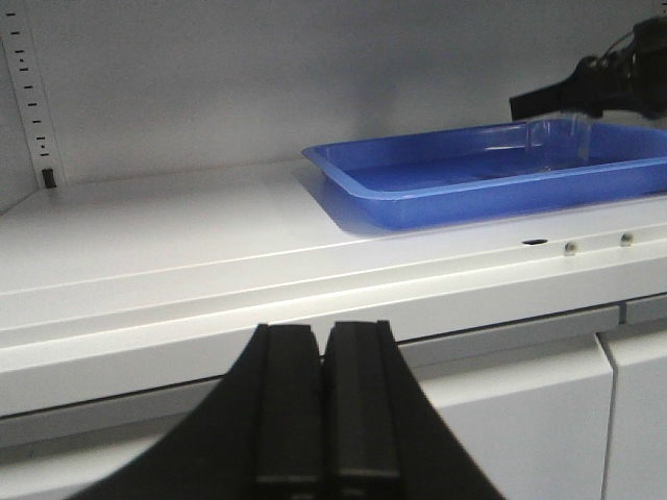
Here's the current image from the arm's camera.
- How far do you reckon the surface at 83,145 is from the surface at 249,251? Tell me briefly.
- The 3D distance between the surface at 83,145 and the surface at 249,251 comes to 38.8 centimeters.
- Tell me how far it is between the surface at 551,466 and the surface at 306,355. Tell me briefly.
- Straight-line distance, the surface at 551,466 to the surface at 306,355: 30.7 centimeters.
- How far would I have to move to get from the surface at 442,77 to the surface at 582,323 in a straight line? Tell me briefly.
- The distance separating the surface at 442,77 and the surface at 582,323 is roughly 47.8 centimeters.
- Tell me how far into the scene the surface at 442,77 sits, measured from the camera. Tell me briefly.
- From where the picture was taken, the surface at 442,77 is about 70.8 centimeters away.
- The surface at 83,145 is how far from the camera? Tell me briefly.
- The surface at 83,145 lies at roughly 63.2 centimeters from the camera.
